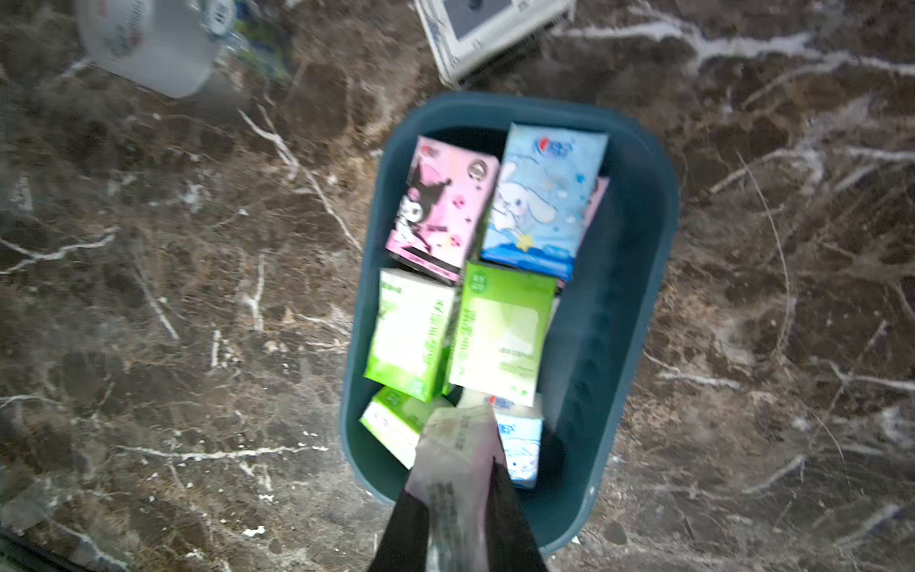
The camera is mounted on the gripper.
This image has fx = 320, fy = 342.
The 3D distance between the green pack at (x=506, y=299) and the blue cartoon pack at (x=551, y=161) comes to 7 centimetres.
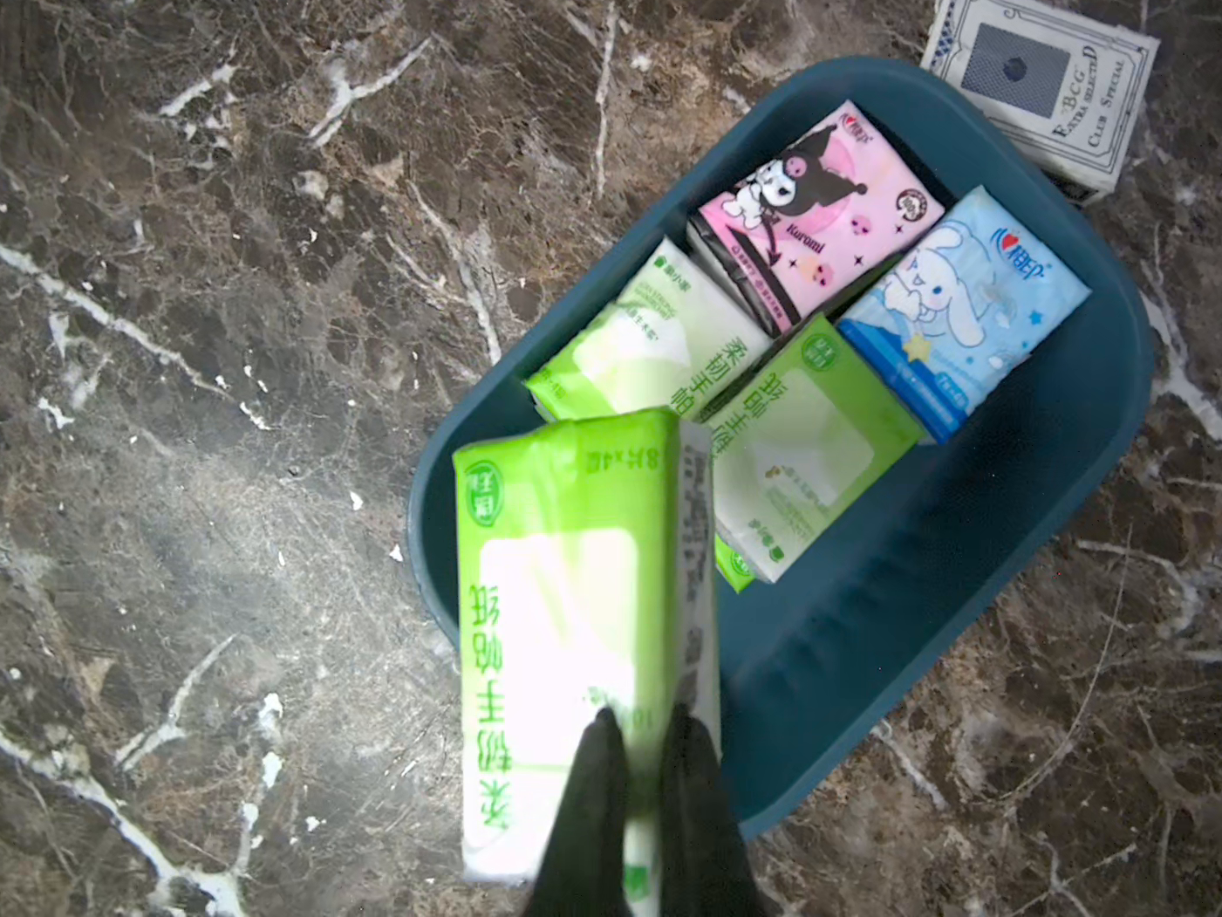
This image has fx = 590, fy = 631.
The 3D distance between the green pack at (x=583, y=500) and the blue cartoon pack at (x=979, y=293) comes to 18 centimetres.
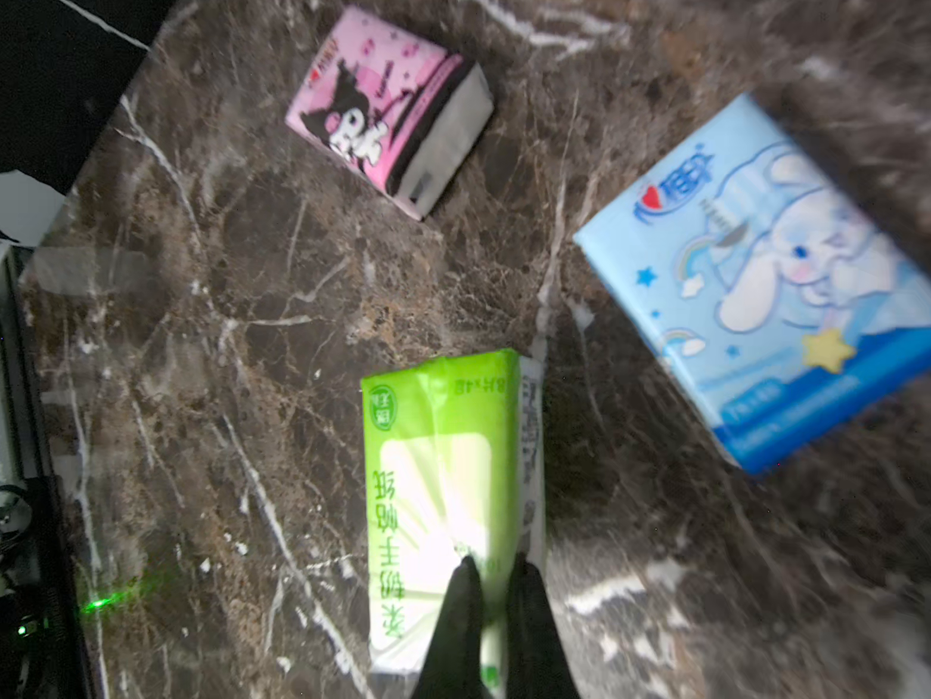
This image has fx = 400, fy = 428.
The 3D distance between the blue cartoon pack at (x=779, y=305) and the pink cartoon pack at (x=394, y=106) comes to 14 centimetres.
